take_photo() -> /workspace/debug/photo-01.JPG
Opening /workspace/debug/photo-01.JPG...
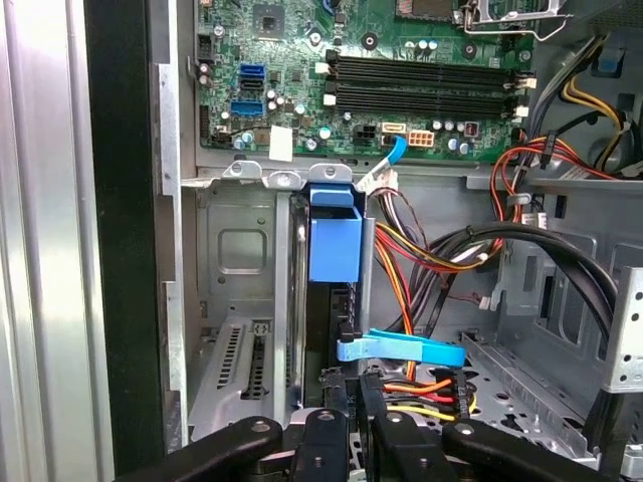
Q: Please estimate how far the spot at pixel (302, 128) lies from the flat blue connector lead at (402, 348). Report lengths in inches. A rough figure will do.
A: 7 inches
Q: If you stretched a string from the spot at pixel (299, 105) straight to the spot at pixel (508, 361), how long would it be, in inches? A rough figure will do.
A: 10 inches
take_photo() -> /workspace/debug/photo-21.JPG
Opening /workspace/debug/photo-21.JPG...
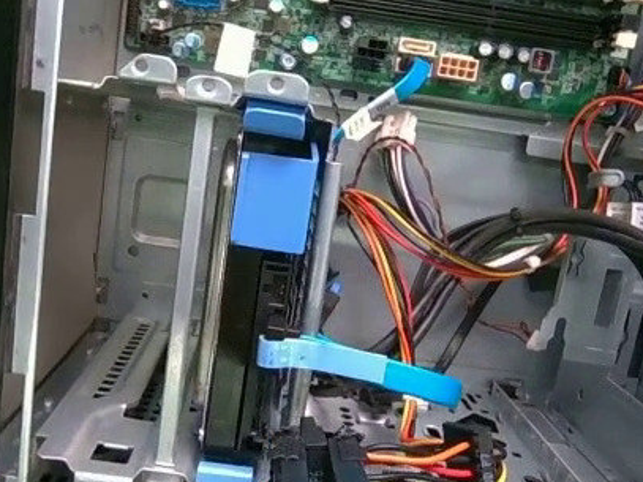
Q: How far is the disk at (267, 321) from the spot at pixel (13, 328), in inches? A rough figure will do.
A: 3 inches
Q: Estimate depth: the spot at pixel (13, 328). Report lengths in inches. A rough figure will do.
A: 6 inches
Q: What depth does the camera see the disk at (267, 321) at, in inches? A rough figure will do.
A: 7 inches
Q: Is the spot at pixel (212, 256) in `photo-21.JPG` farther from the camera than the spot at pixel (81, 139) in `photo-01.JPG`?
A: nope
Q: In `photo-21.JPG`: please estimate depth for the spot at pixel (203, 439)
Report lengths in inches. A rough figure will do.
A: 7 inches
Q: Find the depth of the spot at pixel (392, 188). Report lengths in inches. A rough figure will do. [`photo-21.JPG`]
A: 12 inches
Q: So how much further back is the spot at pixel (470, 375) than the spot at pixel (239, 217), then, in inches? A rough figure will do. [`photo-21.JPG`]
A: 7 inches
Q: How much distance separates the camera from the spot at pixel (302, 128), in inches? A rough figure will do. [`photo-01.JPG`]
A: 11 inches
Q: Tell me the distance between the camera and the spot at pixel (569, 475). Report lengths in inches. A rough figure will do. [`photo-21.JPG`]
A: 10 inches
